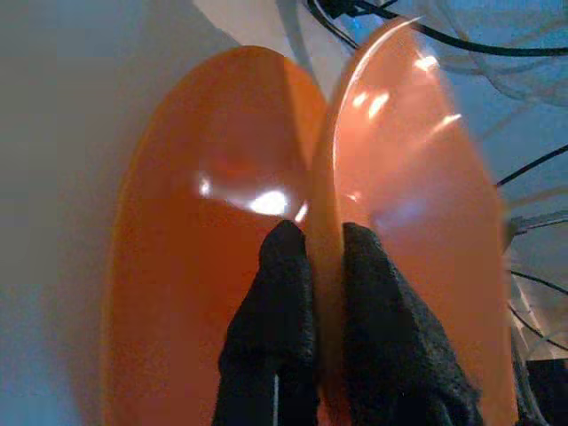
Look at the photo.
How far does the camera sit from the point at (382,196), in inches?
7.4 inches

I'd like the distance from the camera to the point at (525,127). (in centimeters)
46.8 centimeters

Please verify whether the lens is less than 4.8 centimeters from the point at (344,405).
no

